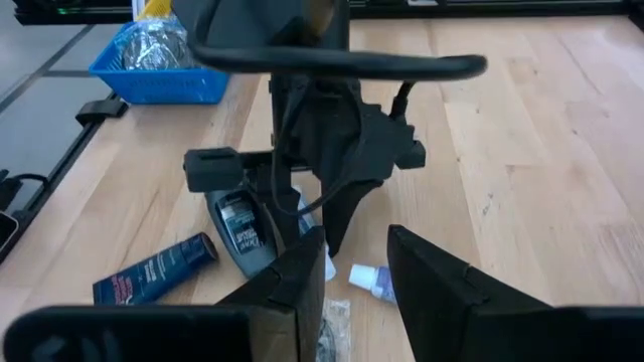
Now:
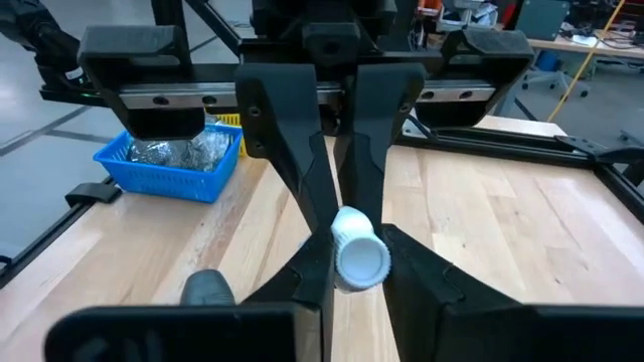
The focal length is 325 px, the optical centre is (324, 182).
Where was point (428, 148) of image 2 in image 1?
[437, 17]
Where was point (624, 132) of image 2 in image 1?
out of view
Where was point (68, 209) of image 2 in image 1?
[82, 128]
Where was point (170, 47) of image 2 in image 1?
moved
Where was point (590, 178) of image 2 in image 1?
[623, 23]
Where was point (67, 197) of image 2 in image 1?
[78, 118]
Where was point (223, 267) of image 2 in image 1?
hidden
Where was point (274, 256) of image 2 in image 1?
hidden
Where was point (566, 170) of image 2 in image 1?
[595, 19]
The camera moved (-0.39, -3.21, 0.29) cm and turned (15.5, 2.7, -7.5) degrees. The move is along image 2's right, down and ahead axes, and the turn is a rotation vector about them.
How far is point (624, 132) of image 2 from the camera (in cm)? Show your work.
In image 1: out of view, so can't triangulate
Depth by eye ≈ 263.1 cm
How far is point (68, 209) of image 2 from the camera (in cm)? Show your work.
In image 1: (82, 128)
Lens distortion: small
Without the rotation = (82, 128) rotated by (-15.5, -2.7, 7.5) degrees = (67, 183)
Parallax in y = 183 − 209 = -26 px
Pixels from centre = 183 − 182 = 1 px
Depth = (focal length × move down − pixels from centre × move ahead) / parallax = (325 × (-3.21) − 1 × 0.29) / (-26) = (-1043.25 − 0.29) / (-26) = -1043.54 / (-26) = 40.1 cm
